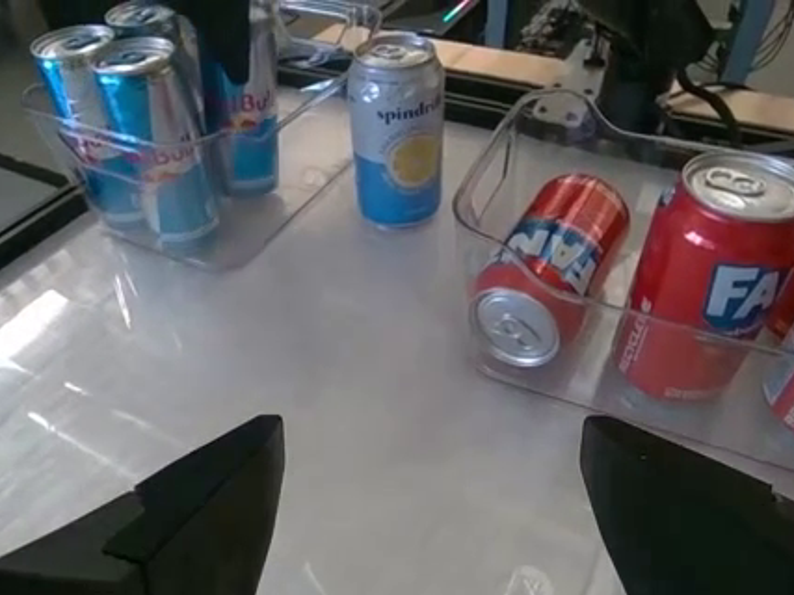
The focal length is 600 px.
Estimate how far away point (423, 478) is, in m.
0.316
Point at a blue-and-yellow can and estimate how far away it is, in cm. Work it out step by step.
Position in the image: (397, 129)
Edge pixels: (351, 128), (444, 130)
Size in pixels = √((444 - 351)² + (130 - 128)²) = 93 px
Physical size ≈ 6.5 cm
Depth = focal length × physical size / size in pixels = 600 × 6.5 / 93 = 41.9 cm
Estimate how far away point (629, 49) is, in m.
0.459
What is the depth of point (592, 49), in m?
0.533
